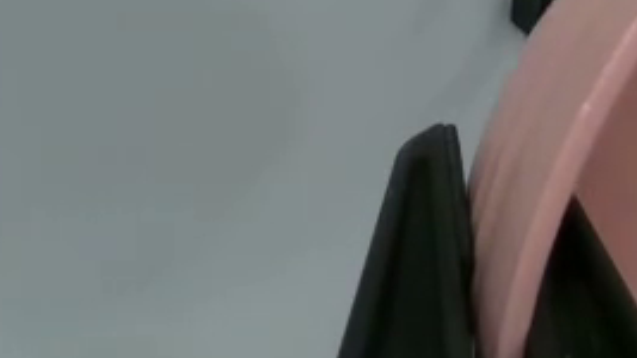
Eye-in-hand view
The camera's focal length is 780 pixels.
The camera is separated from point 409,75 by 342 mm.
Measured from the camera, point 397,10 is 319 mm away.
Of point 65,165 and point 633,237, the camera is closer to point 633,237.
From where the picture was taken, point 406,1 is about 317 mm away.
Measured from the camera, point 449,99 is 360 mm away.
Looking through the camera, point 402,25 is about 324 mm away.
